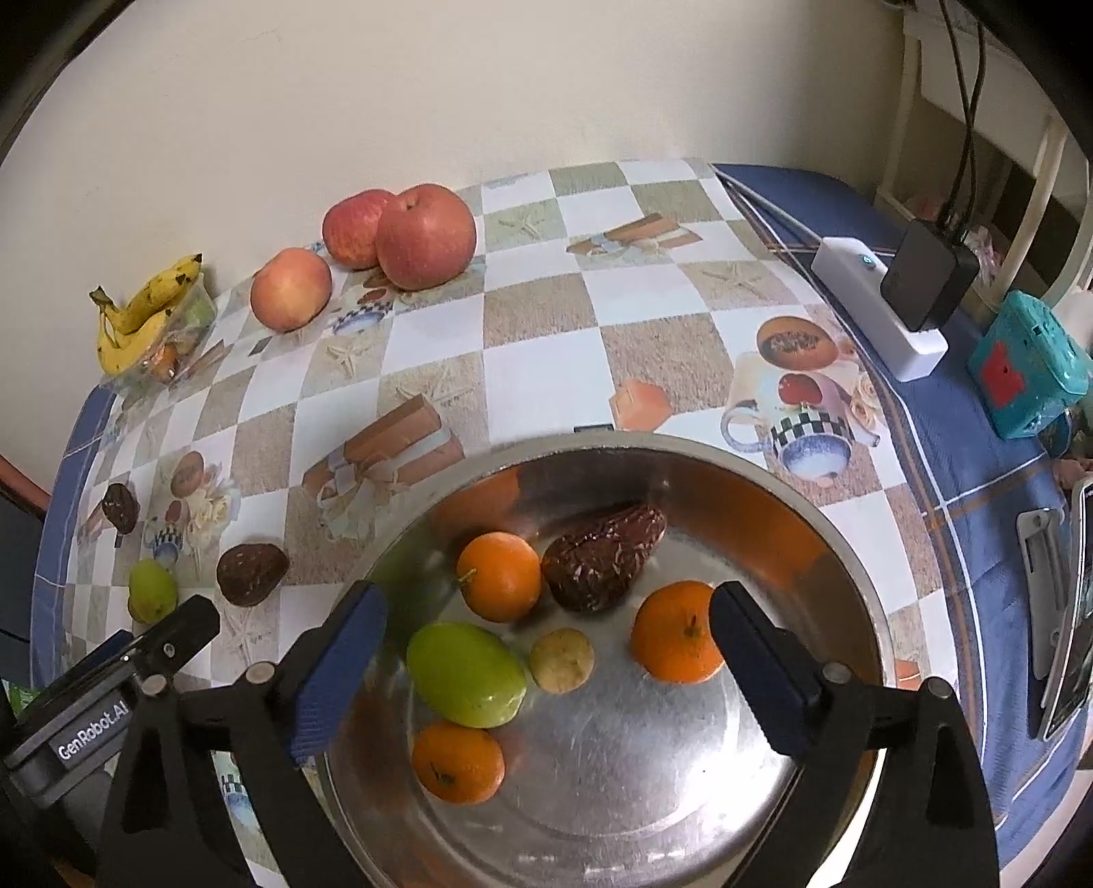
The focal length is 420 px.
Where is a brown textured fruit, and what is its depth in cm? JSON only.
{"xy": [605, 560], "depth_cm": 15.6}
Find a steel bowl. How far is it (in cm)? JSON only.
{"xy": [684, 451], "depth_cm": 16.4}
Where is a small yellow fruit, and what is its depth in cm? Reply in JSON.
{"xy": [562, 659], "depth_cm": 14.5}
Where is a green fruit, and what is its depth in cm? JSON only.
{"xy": [466, 673], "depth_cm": 13.8}
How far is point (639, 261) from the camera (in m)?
0.26
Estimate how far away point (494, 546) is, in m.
0.16
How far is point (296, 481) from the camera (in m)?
0.23
